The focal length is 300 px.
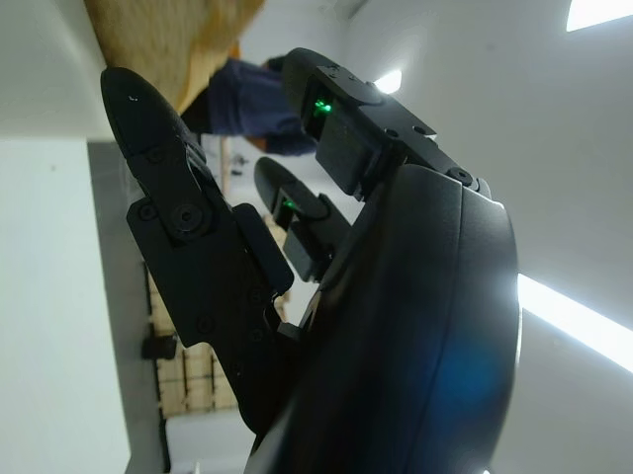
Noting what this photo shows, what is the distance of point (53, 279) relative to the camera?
1.195ft

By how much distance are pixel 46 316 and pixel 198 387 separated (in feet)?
11.538

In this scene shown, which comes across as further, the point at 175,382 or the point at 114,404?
the point at 175,382

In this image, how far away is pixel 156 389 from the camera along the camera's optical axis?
3207 millimetres

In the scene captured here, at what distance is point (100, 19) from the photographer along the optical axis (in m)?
0.117

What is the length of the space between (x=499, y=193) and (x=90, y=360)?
2.549 m

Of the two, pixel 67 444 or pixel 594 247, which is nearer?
pixel 67 444

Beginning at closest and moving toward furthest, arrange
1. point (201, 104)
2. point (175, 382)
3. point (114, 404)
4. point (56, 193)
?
point (56, 193)
point (114, 404)
point (201, 104)
point (175, 382)

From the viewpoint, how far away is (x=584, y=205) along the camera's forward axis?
69.18 inches

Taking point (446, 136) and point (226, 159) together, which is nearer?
point (446, 136)

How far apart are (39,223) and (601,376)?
2466 millimetres

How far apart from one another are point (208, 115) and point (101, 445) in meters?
1.335

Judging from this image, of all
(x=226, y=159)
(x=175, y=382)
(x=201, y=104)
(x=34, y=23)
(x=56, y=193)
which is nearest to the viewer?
(x=34, y=23)

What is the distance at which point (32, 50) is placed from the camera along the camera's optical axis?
0.111 m

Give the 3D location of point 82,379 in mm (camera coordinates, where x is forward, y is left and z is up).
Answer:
(426, 327, -212)

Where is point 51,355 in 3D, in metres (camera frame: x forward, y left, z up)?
(0.355, 0.311, -0.149)

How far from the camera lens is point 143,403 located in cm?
286.4

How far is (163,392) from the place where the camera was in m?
3.253

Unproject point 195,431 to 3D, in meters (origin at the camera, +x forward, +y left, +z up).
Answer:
(3.296, 1.256, -2.199)

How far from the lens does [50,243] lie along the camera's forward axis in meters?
0.358

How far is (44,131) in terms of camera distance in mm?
146

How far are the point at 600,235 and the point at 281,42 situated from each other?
355.6cm

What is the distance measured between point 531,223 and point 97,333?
242.0cm
